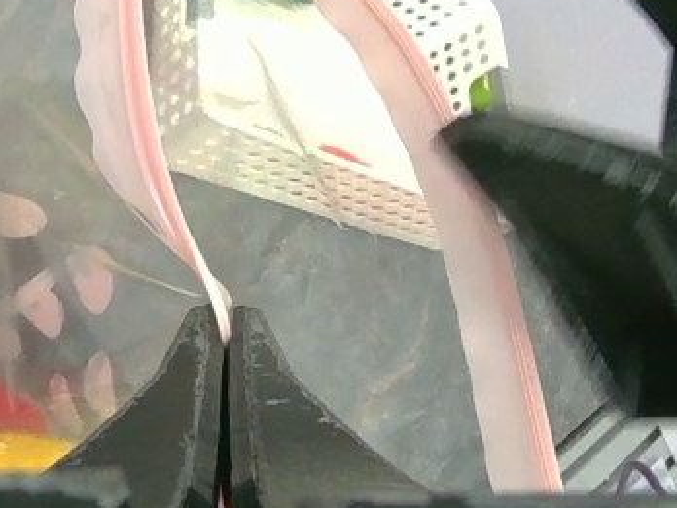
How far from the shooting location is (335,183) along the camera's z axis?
0.56 meters

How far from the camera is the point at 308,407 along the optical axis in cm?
9.9

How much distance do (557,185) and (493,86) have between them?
548mm

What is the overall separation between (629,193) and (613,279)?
0.03 metres

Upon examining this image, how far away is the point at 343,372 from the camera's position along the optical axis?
57.8cm

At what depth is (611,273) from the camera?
0.17 meters

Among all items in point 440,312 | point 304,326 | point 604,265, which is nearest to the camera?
point 604,265

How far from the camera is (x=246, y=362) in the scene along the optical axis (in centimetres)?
11.3

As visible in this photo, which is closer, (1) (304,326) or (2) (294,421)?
(2) (294,421)

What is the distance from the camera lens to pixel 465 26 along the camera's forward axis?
711 millimetres

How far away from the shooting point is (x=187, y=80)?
472 mm

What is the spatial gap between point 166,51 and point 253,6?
142 millimetres

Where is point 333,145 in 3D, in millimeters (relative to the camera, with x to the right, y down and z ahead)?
(-6, -83, 637)

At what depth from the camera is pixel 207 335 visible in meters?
0.13

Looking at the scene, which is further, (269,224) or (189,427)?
(269,224)

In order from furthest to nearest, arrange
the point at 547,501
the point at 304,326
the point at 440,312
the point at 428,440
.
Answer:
the point at 440,312 > the point at 428,440 > the point at 304,326 > the point at 547,501

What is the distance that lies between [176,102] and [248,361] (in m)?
0.39

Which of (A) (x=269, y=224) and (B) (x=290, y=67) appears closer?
(A) (x=269, y=224)

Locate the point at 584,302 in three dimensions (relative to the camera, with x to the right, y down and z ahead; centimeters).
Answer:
(5.0, 1.0, 18.0)

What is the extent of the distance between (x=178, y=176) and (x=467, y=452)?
0.977ft

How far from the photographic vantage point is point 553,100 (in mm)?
797

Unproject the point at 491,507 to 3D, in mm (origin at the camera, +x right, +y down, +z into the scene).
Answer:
(6, 10, 35)

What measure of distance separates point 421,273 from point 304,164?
0.17 metres
